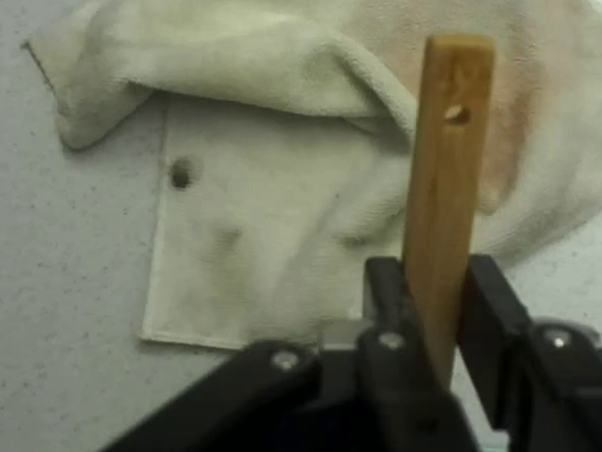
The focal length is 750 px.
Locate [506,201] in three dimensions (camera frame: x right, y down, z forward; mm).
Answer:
(90, -11, 332)

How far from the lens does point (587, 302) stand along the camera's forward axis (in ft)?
1.114

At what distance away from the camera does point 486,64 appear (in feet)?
0.507

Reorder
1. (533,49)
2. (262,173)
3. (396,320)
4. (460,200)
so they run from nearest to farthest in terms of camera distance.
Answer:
1. (396,320)
2. (460,200)
3. (533,49)
4. (262,173)

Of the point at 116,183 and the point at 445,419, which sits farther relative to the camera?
the point at 116,183

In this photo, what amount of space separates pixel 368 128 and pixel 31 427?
0.221 meters

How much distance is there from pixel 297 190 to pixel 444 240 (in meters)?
0.204

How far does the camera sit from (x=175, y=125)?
37.1 centimetres

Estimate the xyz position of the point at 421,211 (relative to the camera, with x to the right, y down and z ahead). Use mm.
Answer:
(26, -3, 161)

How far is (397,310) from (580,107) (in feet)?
0.765

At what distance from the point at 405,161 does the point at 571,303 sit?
0.099m

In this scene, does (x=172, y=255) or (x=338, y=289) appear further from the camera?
(x=172, y=255)

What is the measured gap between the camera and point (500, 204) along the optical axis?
0.338 meters

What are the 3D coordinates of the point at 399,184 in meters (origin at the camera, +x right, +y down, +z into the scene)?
(0.043, -0.018, 0.329)

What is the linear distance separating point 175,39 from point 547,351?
0.256 metres

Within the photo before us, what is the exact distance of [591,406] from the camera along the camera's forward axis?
0.336 ft

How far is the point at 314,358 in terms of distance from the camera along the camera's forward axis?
0.123 meters

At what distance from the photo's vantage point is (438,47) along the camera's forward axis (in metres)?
0.155

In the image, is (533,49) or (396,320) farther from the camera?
(533,49)

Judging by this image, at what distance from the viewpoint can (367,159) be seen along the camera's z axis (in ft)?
1.156

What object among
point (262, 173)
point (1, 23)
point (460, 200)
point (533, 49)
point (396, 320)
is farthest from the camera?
point (1, 23)

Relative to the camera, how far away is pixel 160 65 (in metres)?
0.325

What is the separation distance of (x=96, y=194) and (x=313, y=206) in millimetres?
111
